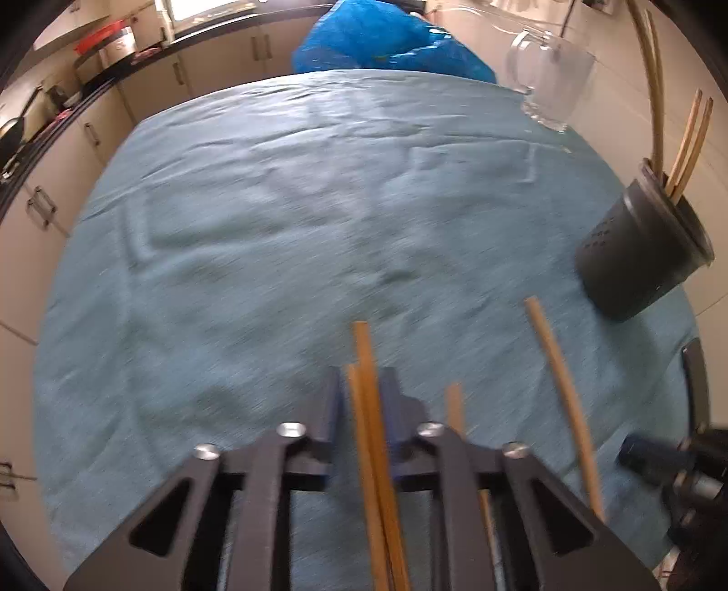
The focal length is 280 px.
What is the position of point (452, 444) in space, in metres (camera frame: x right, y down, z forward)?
(0.026, 0.040, 0.070)

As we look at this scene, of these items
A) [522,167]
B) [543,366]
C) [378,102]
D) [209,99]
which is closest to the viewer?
[543,366]

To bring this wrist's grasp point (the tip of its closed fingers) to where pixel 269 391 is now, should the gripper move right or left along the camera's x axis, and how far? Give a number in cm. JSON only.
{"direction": "left", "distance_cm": 4.4}

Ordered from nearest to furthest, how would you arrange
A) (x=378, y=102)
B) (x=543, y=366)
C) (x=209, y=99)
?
(x=543, y=366)
(x=378, y=102)
(x=209, y=99)

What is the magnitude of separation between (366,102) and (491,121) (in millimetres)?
149

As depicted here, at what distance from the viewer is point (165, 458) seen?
0.102 m

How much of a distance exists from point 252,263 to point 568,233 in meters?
0.239

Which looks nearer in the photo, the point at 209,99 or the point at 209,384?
the point at 209,384

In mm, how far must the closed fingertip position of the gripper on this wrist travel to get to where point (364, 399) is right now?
13

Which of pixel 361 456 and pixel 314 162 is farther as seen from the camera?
pixel 314 162

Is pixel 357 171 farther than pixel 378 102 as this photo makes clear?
No

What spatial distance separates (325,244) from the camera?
0.162 m

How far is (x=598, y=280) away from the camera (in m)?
0.143

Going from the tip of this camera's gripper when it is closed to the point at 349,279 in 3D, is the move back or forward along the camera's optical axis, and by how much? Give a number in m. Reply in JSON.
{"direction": "forward", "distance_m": 0.021}

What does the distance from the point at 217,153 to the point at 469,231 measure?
0.744ft

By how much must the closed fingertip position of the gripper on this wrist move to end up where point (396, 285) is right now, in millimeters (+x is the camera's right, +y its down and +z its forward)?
(19, -45, 21)

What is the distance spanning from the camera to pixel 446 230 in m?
0.170

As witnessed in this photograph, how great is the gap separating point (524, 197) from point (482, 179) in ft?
0.132

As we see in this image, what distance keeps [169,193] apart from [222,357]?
0.162 meters

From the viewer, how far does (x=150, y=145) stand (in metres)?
0.226

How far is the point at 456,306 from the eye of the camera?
5.81 inches

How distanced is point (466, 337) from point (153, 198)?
264 mm

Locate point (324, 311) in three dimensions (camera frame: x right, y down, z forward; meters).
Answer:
(-0.019, 0.003, 0.143)

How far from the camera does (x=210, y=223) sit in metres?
0.168

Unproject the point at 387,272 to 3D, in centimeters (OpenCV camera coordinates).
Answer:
(1.5, -1.8, 15.5)

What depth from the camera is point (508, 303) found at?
15.0cm

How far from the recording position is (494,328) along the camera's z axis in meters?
0.143
